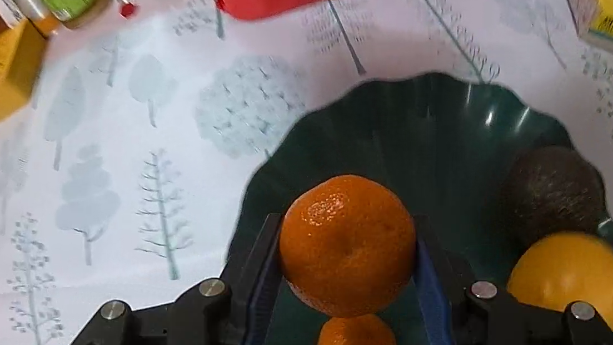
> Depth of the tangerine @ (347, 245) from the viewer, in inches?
about 3.6 inches
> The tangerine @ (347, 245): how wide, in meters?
about 0.040 meters
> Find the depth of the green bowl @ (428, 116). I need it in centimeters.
about 21.6 centimeters
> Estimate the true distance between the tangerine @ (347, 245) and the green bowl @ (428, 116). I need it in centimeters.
about 14.3 centimeters
